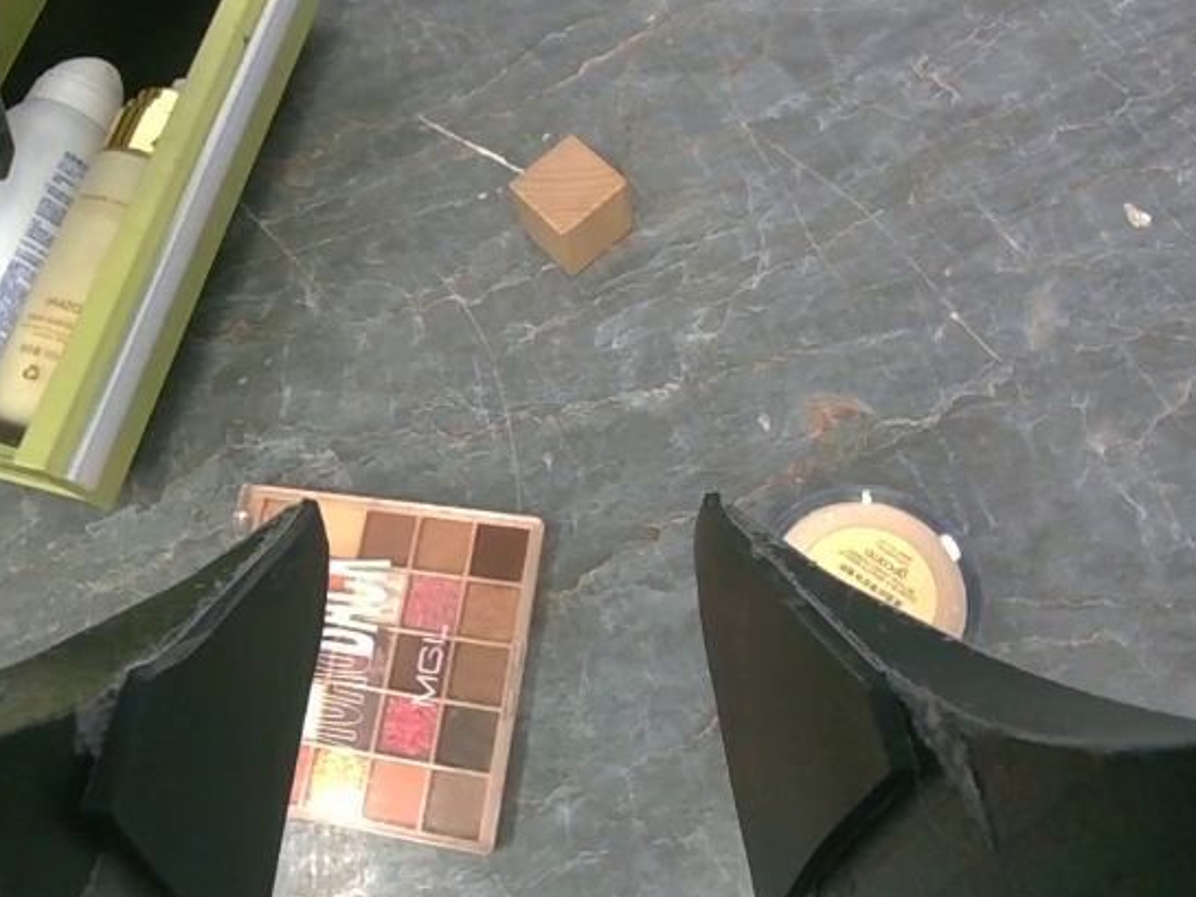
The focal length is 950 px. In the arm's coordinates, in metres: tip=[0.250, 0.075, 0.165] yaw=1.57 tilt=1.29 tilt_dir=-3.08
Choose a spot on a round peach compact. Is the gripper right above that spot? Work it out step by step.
Round peach compact: at (874, 558)
Going straight down, the gripper lands at: (611, 666)
Gap right in the image ~ 0.078 m
Gap up in the image ~ 0.024 m
Image right, in the arm's axes = (cos(yaw), sin(yaw)) = (cos(1.57), sin(1.57)) = (0.001, 1.000)
Image up, in the arm's axes = (-sin(yaw), cos(yaw)) = (-1.000, 0.001)
Move = gap right * image right + gap up * image up = 0.078 * (0.001, 1.000) + 0.024 * (-1.000, 0.001) = (-0.024, 0.078) m
New position = tip + move = (0.250, 0.075) + (-0.024, 0.078) = (0.226, 0.153) m
Length of the move = sqrt((-0.024)**2 + 0.078**2) = 0.082 m
Lined up (within 0.02 m)? 0.082 >= 0.02, so no
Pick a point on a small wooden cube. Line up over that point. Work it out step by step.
Small wooden cube: at (571, 202)
Going straight down, the gripper lands at: (611, 666)
Gap right in the image ~ -0.005 m
Gap up in the image ~ 0.149 m
Image right, in the arm's axes = (cos(yaw), sin(yaw)) = (cos(1.57), sin(1.57)) = (0.001, 1.000)
Image up, in the arm's axes = (-sin(yaw), cos(yaw)) = (-1.000, 0.001)
Move = gap right * image right + gap up * image up = -0.005 * (0.001, 1.000) + 0.149 * (-1.000, 0.001) = (-0.149, -0.005) m
New position = tip + move = (0.250, 0.075) + (-0.149, -0.005) = (0.101, 0.070) m
Length of the move = sqrt((-0.149)**2 + (-0.005)**2) = 0.149 m
Lined up to begin with (within 0.02 m)? 0.149 >= 0.02, so no
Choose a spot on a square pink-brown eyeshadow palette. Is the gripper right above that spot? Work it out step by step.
Square pink-brown eyeshadow palette: at (418, 656)
Going straight down, the gripper lands at: (611, 666)
Gap right in the image ~ -0.059 m
Gap up in the image ~ 0.003 m
Image right, in the arm's axes = (cos(yaw), sin(yaw)) = (cos(1.57), sin(1.57)) = (0.001, 1.000)
Image up, in the arm's axes = (-sin(yaw), cos(yaw)) = (-1.000, 0.001)
Move = gap right * image right + gap up * image up = -0.059 * (0.001, 1.000) + 0.003 * (-1.000, 0.001) = (-0.003, -0.059) m
New position = tip + move = (0.250, 0.075) + (-0.003, -0.059) = (0.247, 0.016) m
Length of the move = sqrt((-0.003)**2 + (-0.059)**2) = 0.059 m
Lined up (within 0.02 m)? 0.059 >= 0.02, so no
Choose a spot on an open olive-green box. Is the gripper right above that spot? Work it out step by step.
Open olive-green box: at (192, 196)
Going straight down, the gripper lands at: (611, 666)
Gap right in the image ~ -0.124 m
Gap up in the image ~ 0.143 m
Image right, in the arm's axes = (cos(yaw), sin(yaw)) = (cos(1.57), sin(1.57)) = (0.001, 1.000)
Image up, in the arm's axes = (-sin(yaw), cos(yaw)) = (-1.000, 0.001)
Move = gap right * image right + gap up * image up = -0.124 * (0.001, 1.000) + 0.143 * (-1.000, 0.001) = (-0.143, -0.124) m
New position = tip + move = (0.250, 0.075) + (-0.143, -0.124) = (0.107, -0.049) m
Length of the move = sqrt((-0.143)**2 + (-0.124)**2) = 0.189 m
Lined up (within 0.02 m)? 0.189 >= 0.02, so no
